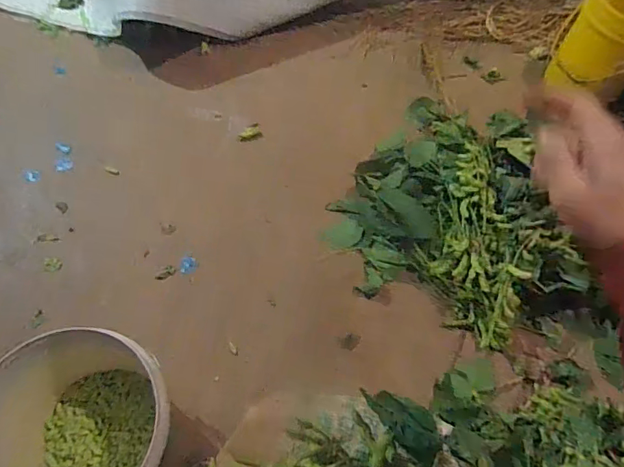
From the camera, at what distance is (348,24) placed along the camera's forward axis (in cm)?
146.9

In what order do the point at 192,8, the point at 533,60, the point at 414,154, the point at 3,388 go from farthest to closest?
the point at 533,60, the point at 192,8, the point at 414,154, the point at 3,388

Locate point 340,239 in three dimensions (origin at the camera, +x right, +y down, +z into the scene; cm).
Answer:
(6.6, 1.4, 103.6)

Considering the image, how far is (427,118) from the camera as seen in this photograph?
1209 millimetres

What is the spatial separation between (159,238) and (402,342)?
598 millimetres

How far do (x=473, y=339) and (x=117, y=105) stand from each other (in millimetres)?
1084

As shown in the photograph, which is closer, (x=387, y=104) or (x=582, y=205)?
(x=582, y=205)

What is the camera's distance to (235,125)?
47.80 inches

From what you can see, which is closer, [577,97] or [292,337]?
[577,97]

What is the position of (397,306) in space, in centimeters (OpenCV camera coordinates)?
(18.3, 15.9, 95.6)

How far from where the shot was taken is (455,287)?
954mm

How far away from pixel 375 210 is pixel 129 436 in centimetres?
69.6

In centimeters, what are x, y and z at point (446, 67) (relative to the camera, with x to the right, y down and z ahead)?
(42.8, -53.6, 144.0)

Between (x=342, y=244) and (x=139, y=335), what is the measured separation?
0.50 meters

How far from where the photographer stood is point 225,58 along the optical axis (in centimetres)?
138.2

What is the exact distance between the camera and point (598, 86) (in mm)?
1295

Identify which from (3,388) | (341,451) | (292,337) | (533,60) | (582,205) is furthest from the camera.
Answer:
(533,60)

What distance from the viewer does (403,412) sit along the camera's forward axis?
51.7cm

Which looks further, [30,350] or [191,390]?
[191,390]

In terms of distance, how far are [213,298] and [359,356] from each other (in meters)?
0.35

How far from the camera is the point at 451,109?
1261 millimetres

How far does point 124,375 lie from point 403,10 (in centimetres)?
146.0

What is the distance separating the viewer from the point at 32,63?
1285mm
